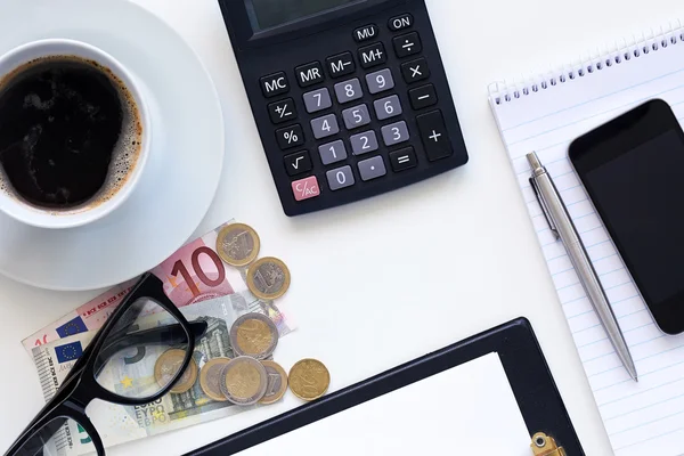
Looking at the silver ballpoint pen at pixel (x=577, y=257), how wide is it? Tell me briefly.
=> 0.9 cm
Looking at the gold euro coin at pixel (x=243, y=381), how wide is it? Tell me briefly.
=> 2.6 cm
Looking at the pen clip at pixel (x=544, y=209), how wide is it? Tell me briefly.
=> 0.3 cm
